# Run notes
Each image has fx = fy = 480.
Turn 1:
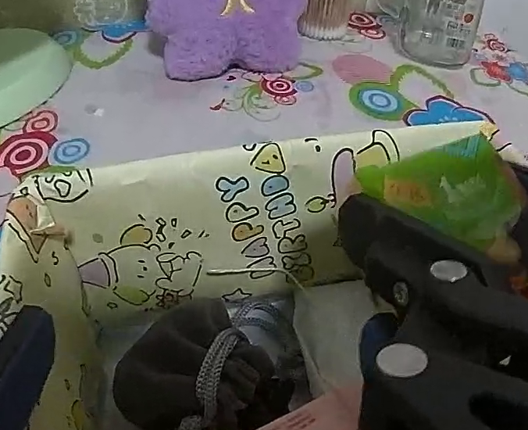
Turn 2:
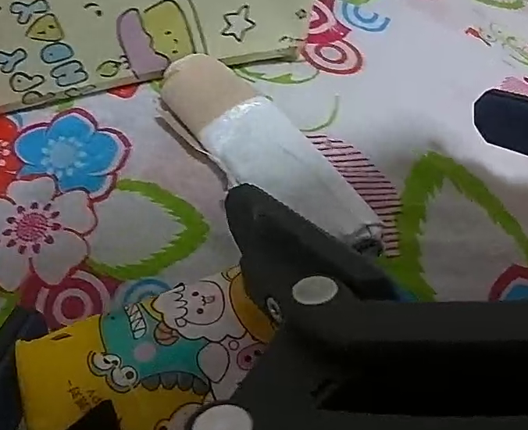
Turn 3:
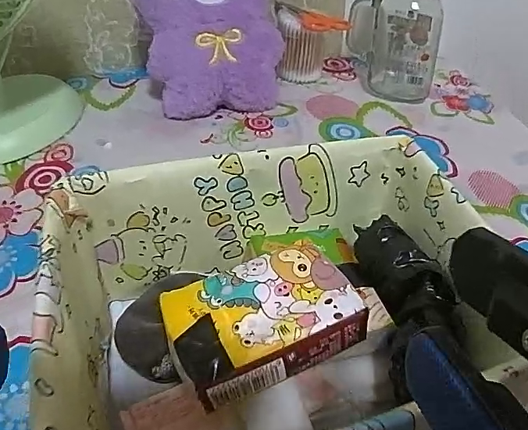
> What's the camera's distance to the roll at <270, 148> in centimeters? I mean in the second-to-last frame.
14.6 cm
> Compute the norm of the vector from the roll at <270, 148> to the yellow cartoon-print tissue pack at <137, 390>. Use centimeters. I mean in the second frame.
8.5 cm
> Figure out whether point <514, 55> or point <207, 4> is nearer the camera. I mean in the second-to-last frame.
point <207, 4>
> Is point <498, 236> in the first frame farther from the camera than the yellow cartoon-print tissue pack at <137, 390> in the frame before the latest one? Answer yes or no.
yes
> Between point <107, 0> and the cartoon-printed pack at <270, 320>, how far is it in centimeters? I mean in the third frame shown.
46.0 cm
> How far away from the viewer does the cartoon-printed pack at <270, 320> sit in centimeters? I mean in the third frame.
18.4 cm
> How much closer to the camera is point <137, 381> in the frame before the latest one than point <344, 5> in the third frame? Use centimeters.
47.7 cm
